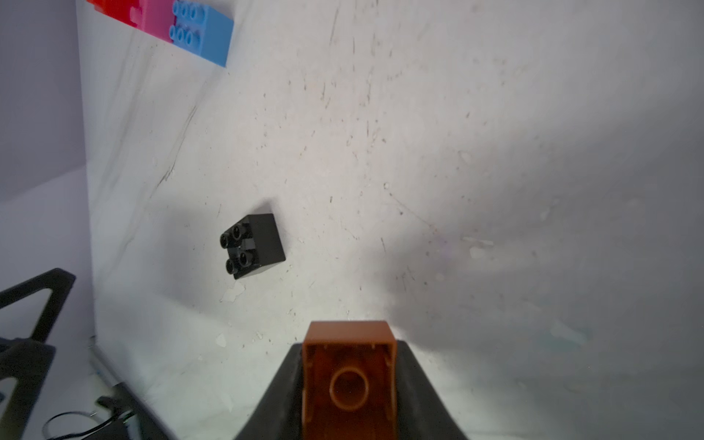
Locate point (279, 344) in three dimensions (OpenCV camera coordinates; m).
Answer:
(-0.046, 0.082, 0.169)

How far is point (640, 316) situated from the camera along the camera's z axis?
0.074 meters

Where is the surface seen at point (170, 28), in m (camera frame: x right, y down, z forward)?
(-0.139, -0.137, 0.194)

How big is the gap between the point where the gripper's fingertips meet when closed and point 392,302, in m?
0.035

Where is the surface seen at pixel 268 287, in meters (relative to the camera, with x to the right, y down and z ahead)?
(-0.056, 0.047, 0.174)

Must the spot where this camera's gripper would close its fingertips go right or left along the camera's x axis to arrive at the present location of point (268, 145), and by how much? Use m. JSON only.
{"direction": "left", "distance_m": 0.054}

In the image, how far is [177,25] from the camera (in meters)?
0.196

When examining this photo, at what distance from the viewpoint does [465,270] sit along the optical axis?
10.1 cm

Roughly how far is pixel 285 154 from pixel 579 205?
0.143m

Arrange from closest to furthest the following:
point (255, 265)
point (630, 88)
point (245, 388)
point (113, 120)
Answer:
point (630, 88) < point (255, 265) < point (245, 388) < point (113, 120)

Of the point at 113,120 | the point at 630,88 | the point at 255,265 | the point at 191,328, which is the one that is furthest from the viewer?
the point at 113,120

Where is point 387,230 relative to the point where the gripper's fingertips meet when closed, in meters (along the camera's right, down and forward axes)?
(0.019, -0.044, 0.025)

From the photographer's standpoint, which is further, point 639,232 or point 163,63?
point 163,63

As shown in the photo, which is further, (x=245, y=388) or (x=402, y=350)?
(x=245, y=388)

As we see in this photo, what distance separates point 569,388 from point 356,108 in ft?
0.443

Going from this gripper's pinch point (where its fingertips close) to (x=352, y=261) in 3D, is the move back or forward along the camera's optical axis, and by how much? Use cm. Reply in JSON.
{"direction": "forward", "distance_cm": 3.7}

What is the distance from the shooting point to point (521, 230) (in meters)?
0.090

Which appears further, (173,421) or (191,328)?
(173,421)

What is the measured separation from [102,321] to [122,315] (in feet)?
0.455

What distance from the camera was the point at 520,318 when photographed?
0.092 m

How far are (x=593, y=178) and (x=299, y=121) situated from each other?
5.35 inches

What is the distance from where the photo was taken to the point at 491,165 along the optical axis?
9.5cm

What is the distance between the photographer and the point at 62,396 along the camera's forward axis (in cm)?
49.8

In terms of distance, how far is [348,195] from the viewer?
0.132m

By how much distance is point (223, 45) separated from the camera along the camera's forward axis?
0.186 meters

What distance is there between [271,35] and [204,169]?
11.8 centimetres

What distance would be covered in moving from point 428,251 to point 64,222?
694 millimetres
